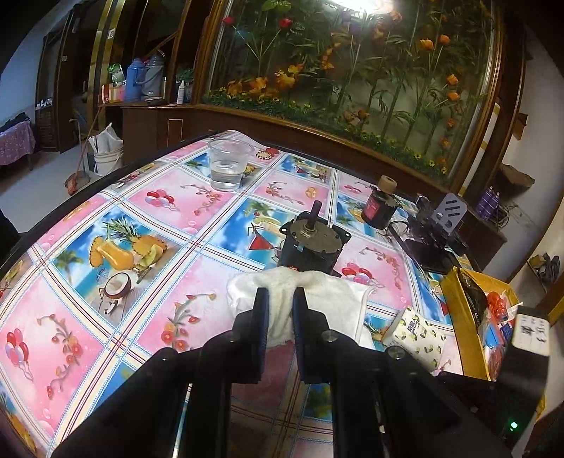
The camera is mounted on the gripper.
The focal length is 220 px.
Query: Check whether the distance from the camera to the white towel at (317, 292) is below 300 millimeters. Answer yes or no.
Result: yes
Query: what depth is the patterned bench at (106, 226) at
Result: About 213 millimeters from the camera.
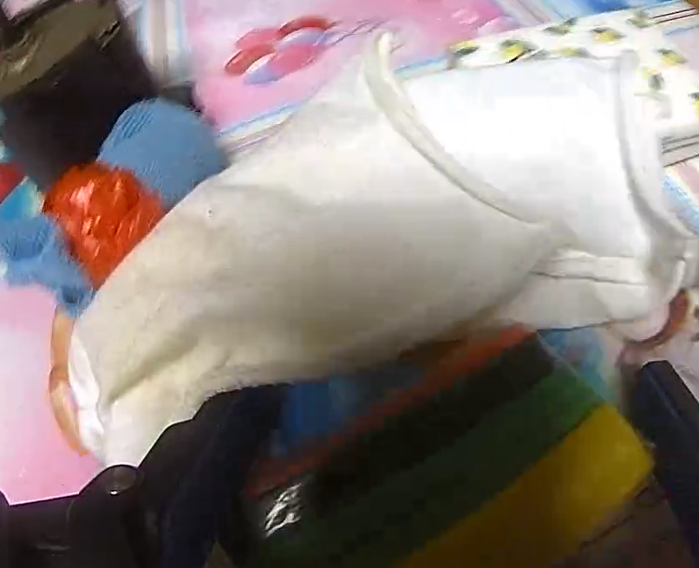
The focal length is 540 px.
Query: Check whether the distance from the camera to the towel at (368, 238) is below 90 millimeters. Answer yes or no.
Result: no
Query: what depth is point (557, 499) at
Result: About 95 millimeters from the camera.
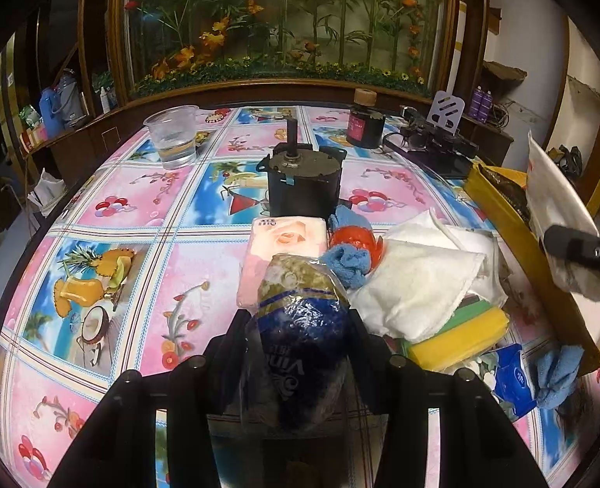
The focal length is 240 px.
Query: Check whether the distance from the camera to the patterned worktop at (143, 232) is below 80 millimeters. Answer yes or no.
Result: no
Query: what depth is the blue tissue pack at (302, 341) at
Result: About 95 millimeters from the camera.
